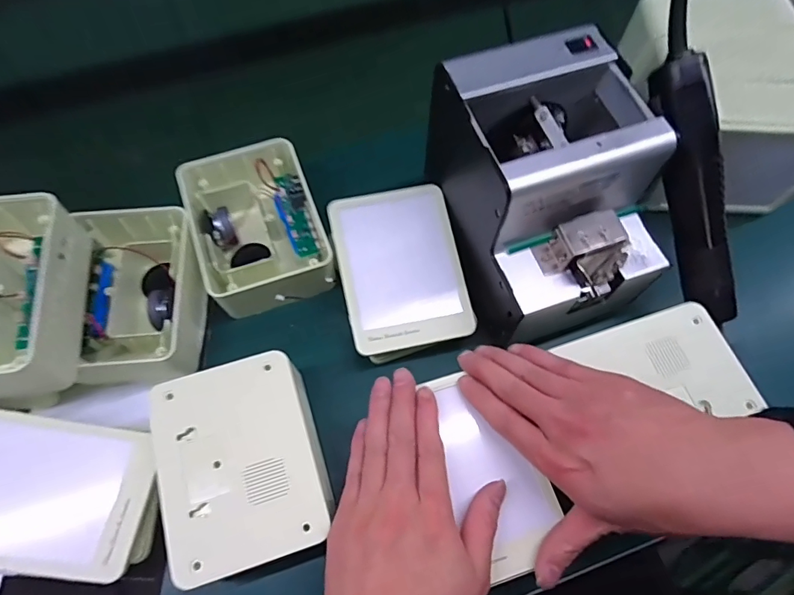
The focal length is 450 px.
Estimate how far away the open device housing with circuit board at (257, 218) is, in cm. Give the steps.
Edge pixels: (232, 150), (277, 307)
Real size across the view ≈ 15.0 cm
Apparent size = sqrt((277 - 232)^2 + (307 - 150)^2) = 163 px
Depth = focal length * real size / apparent size = 450 * 15.0 / 163 = 41.4 cm
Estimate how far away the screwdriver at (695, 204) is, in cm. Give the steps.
Edge pixels: (687, 50), (716, 324)
Real size across the view ≈ 21.0 cm
Apparent size = sqrt((716 - 687)^2 + (324 - 50)^2) = 276 px
Depth = focal length * real size / apparent size = 450 * 21.0 / 276 = 34.2 cm
